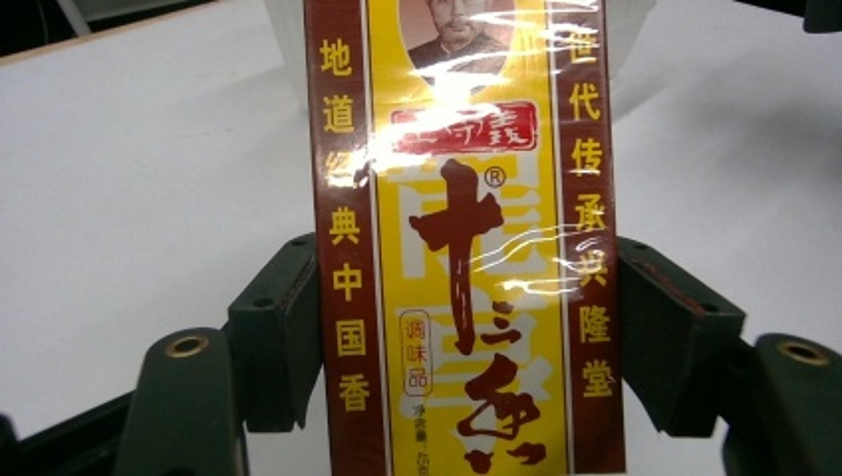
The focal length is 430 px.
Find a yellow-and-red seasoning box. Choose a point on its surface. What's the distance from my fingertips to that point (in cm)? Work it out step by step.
Where the fingertips would meet: at (457, 266), depth ≈ 11.4 cm
Yellow-and-red seasoning box: at (459, 121), depth ≈ 7.6 cm
Forward = object depth − fingertip depth = 7.6 − 11.4 = -3.8 cm
Right of the fingertips ≈ -0.3 cm
Down from the fingertips ≈ -2.8 cm
Distance = √(forward² + right² + down²) = √((-3.8)² + (-0.3)² + (-2.8)²) = 4.7 cm
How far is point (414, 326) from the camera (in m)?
0.075
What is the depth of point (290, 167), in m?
0.248
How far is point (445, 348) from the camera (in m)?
0.075
